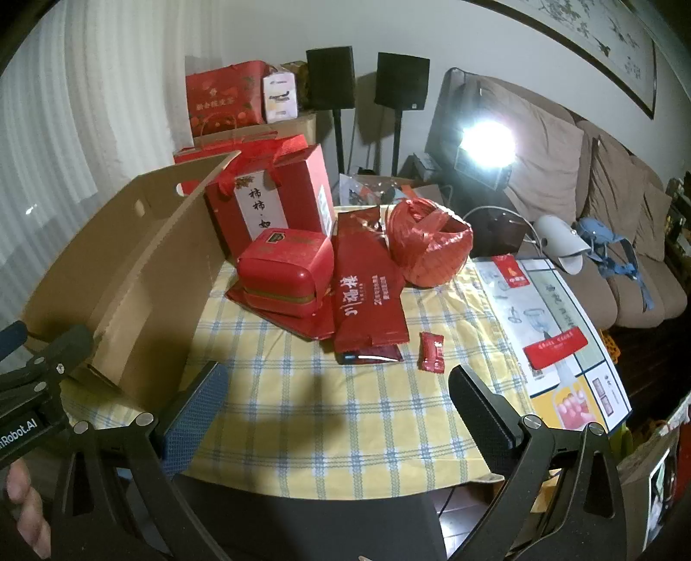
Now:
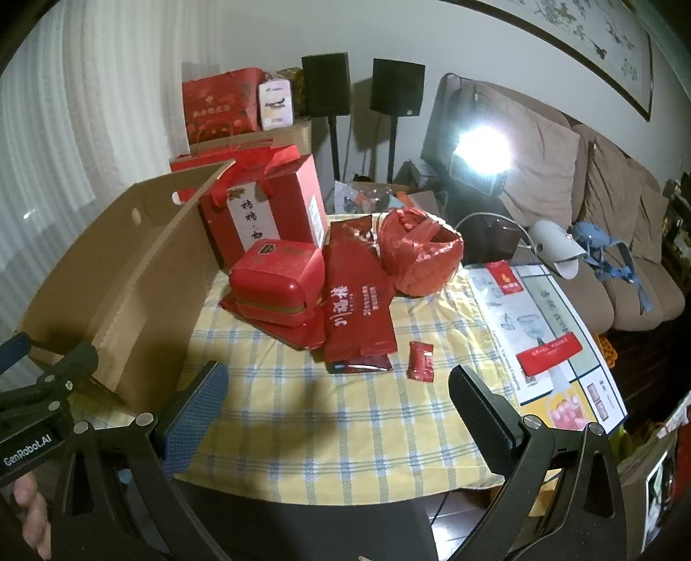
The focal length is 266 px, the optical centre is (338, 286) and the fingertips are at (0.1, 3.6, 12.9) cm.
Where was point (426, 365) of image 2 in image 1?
[437, 356]
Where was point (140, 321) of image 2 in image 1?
[144, 311]
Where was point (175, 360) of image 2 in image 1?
[178, 353]
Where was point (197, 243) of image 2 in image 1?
[201, 234]
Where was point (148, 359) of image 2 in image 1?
[151, 352]
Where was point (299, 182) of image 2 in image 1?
[308, 170]
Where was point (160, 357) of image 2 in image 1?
[163, 351]
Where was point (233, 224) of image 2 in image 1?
[241, 213]
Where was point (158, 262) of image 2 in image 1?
[163, 250]
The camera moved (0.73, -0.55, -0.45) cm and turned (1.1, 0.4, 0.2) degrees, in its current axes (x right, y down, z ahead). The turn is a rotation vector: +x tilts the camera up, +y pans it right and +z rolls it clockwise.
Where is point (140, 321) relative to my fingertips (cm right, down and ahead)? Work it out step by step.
In image 1: (144, 311)
Lens distortion: too large to triangulate
Depth ≈ 18.5 cm
Right of the camera ≈ -17.4 cm
Down from the camera ≈ 3.1 cm
From the fingertips = (right, down, depth) − fingertips = (-17.4, 3.1, 18.5) − (0.1, 3.6, 12.9) = (-17.5, -0.5, 5.6) cm
Would the fingertips close on that exact spot? no
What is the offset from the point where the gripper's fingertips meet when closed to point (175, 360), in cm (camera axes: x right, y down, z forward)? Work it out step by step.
In image 1: (178, 353)
Lens distortion: too large to triangulate
Depth ≈ 23.6 cm
Right of the camera ≈ -17.4 cm
Down from the camera ≈ 7.9 cm
From the fingertips = (right, down, depth) − fingertips = (-17.4, 7.9, 23.6) − (0.1, 3.6, 12.9) = (-17.5, 4.3, 10.7) cm
Would the fingertips close on that exact spot? no
